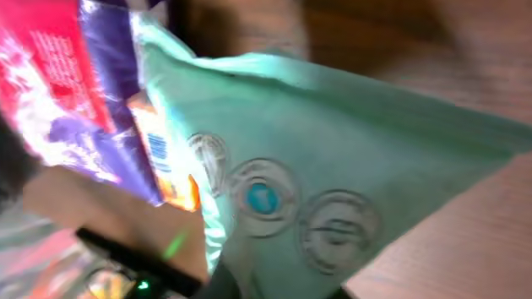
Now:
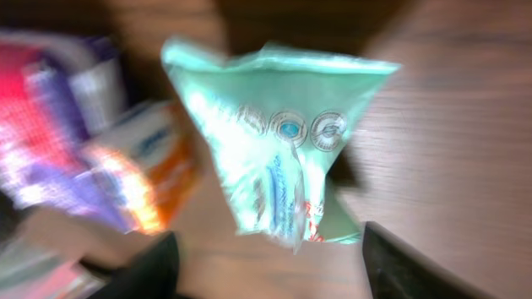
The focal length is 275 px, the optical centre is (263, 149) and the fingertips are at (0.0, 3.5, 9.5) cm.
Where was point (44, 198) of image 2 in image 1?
[58, 162]
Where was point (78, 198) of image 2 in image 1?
[102, 165]
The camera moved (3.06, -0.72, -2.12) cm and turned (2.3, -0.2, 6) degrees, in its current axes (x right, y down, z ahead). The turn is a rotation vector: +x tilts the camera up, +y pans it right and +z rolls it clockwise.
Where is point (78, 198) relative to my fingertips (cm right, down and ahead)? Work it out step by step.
Same point in image 1: (102, 165)
Lens distortion: small
Without the rotation = (102, 165) rotated by (-2.3, 0.2, -6) degrees = (106, 193)
Disparity in x = 106 - 78 = 28 px
Pixels from centre = 106 - 263 = -157 px
Depth = (focal length * move right - pixels from centre * move ahead) / disparity = (275 * 3.06 - (-157) * (-2.12)) / 28 = (841.5 - 332.84) / 28 = 508.66 / 28 = 18.2 cm
Right of the camera: about -12.4 cm
Down from the camera: about 3.3 cm
From the fingertips = (right, down, depth) - fingertips = (-12.4, 3.3, 18.2) - (0.0, 3.5, 9.5) = (-12.4, -0.2, 8.7) cm
Between the fingers? no
